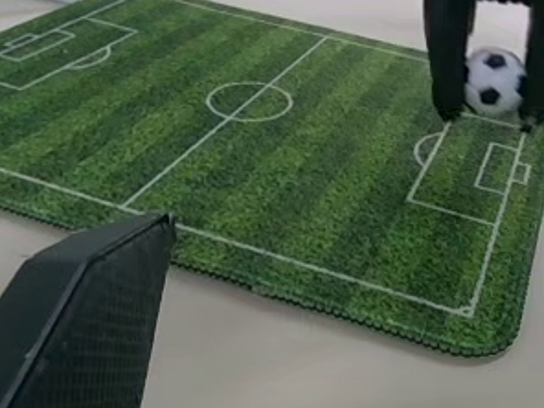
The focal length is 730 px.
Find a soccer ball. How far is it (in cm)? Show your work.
Location: (497, 76)
Endpoints: (495, 48), (495, 116)
Apparent size = 116 - 48 = 68 px
True size ≈ 2.4 cm
Distance from the camera = focal length * true size / apparent size = 730 * 2.4 / 68 = 25.8 cm
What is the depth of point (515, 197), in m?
0.27
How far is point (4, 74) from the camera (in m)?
0.29
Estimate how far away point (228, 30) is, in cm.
37.6
